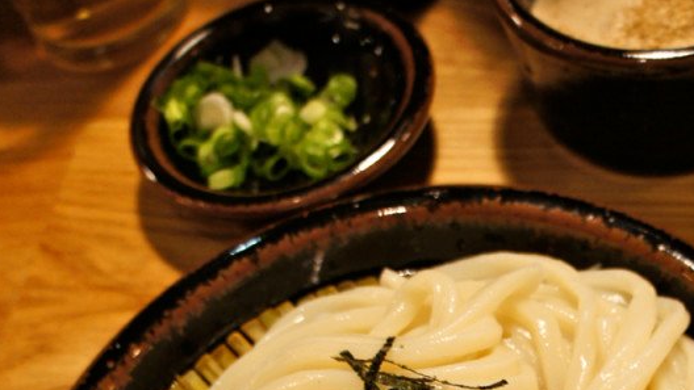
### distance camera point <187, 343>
Approximately 477 mm

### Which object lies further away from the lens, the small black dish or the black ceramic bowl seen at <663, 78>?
The small black dish

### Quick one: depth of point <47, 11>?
Approximately 605 mm

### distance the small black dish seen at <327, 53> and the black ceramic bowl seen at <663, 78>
Approximately 144 mm

